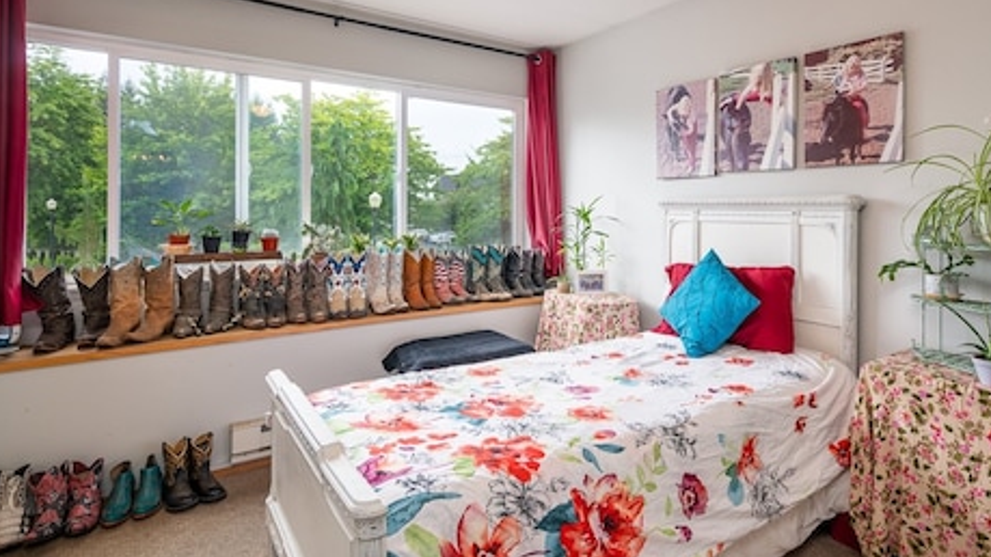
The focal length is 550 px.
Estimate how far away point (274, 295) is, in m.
3.069
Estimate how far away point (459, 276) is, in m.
3.770
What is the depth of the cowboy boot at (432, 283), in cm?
360.0
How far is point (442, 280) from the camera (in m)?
3.682
